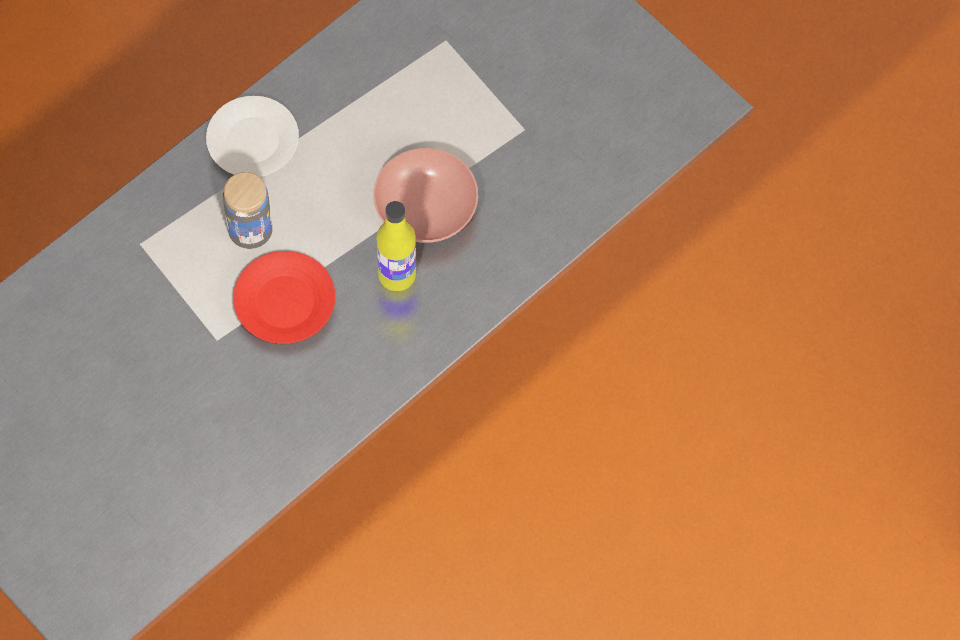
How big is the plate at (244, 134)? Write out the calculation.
Real span ≈ 14.7 cm
Opposite edges: (207, 132), (297, 139)
Span in the image = √((297 - 207)² + (139 - 132)²) = 90 px
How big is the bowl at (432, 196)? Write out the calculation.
Real span ≈ 16.4 cm
Opposite edges: (383, 168), (470, 219)
Span in the image = √((470 - 383)² + (219 - 168)²) = 101 px
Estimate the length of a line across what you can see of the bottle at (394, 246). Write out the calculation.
Real span ≈ 5.9 cm
Opposite edges: (377, 246), (415, 246)
Span in the image = 415 - 377 = 38 px
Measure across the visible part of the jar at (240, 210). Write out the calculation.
Real span ≈ 6.8 cm
Opposite edges: (225, 213), (269, 207)
Span in the image = √((269 - 225)² + (213 - 207)²) = 44 px
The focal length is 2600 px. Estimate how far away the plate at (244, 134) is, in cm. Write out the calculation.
Distance from the camera = focal length × real span / span in the image = 2600 × 14.7 / 90 = 424.7 cm
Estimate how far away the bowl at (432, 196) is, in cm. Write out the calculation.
Distance from the camera = focal length × real span / span in the image = 2600 × 16.4 / 101 = 422.2 cm
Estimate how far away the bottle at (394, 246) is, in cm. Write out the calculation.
Distance from the camera = focal length × real span / span in the image = 2600 × 5.9 / 38 = 403.7 cm
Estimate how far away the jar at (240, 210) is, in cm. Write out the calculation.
Distance from the camera = focal length × real span / span in the image = 2600 × 6.8 / 44 = 401.8 cm
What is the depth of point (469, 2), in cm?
436.2
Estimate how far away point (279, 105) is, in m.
4.26
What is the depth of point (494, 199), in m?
4.21
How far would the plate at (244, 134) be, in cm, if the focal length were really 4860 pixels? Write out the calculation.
Distance from the camera = focal length × real span / span in the image = 4860 × 14.7 / 90 = 793.8 cm
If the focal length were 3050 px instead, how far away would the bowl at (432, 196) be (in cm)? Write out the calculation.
Distance from the camera = focal length × real span / span in the image = 3050 × 16.4 / 101 = 495.2 cm
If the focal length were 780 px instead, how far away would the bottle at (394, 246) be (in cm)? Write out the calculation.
Distance from the camera = focal length × real span / span in the image = 780 × 5.9 / 38 = 121.1 cm
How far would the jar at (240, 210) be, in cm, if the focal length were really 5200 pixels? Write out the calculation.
Distance from the camera = focal length × real span / span in the image = 5200 × 6.8 / 44 = 803.6 cm
